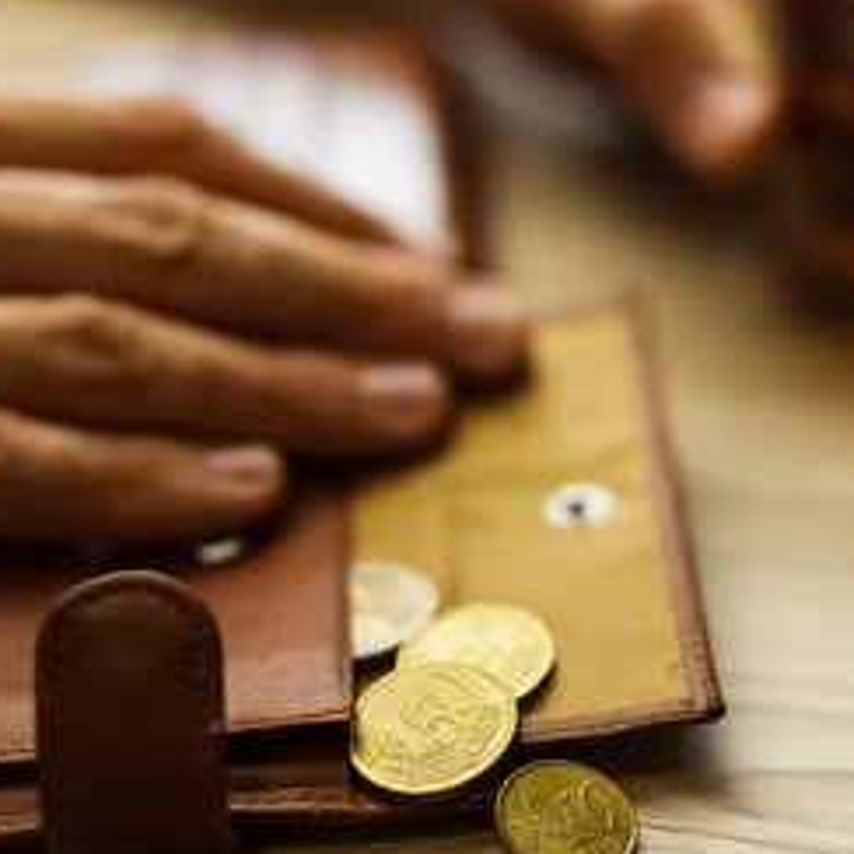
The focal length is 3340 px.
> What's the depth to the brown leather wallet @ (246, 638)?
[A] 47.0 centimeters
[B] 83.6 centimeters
A
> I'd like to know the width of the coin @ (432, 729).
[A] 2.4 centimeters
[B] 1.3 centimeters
A
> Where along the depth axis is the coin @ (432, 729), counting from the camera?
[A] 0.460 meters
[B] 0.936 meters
A
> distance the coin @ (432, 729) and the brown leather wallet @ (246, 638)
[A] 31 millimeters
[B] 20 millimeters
A
